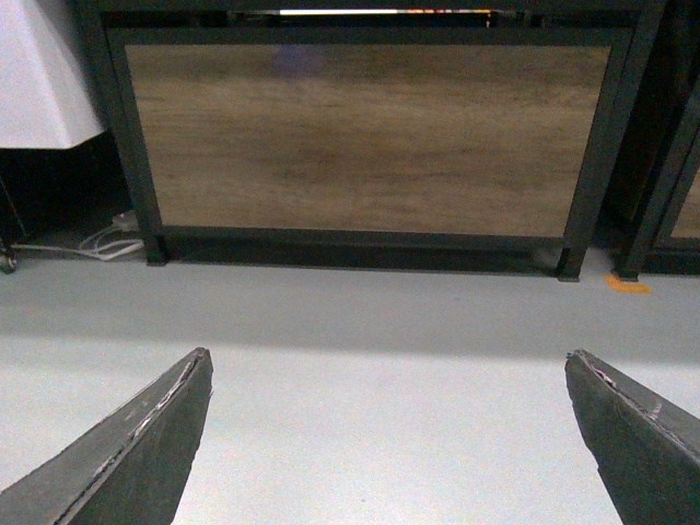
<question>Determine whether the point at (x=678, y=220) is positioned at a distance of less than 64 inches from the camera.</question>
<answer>Yep.</answer>
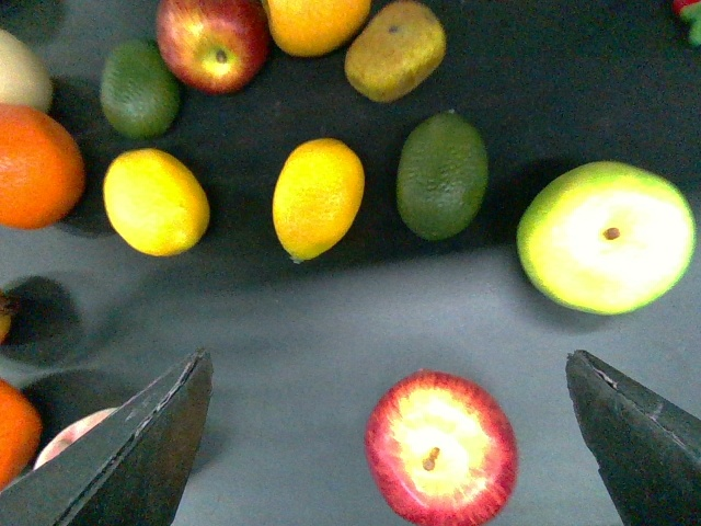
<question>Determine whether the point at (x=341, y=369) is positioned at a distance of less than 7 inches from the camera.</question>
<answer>Nope.</answer>
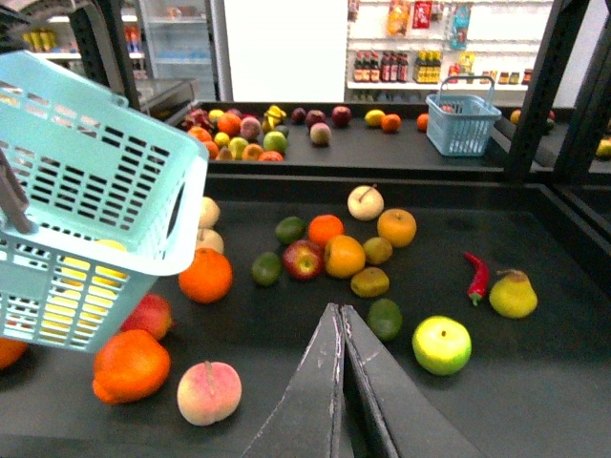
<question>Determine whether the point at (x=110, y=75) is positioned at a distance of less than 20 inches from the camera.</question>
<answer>Nope.</answer>
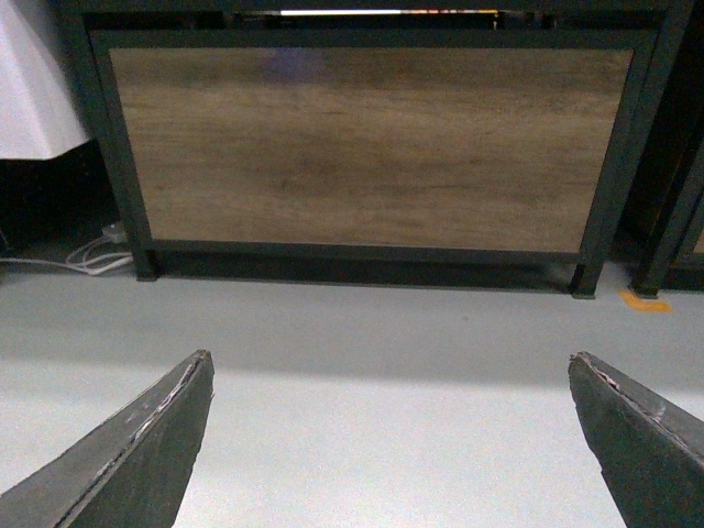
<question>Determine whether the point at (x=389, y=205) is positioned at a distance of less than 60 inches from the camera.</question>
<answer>Yep.</answer>
